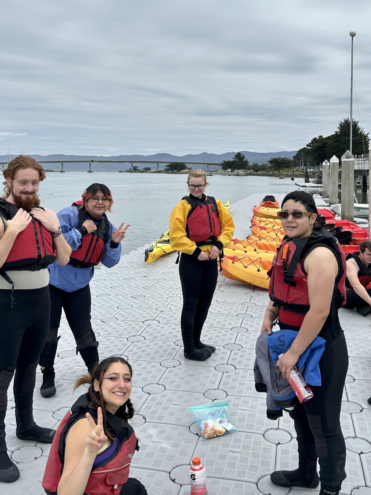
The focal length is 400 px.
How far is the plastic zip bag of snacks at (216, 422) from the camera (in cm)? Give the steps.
Opposite edges: (190, 410), (227, 400)
Real span ≈ 27.9 cm
Apparent span = sqrt((227 - 190)^2 + (410 - 400)^2) = 38 px
Depth = focal length * real span / apparent span = 400 * 27.9 / 38 = 293.7 cm
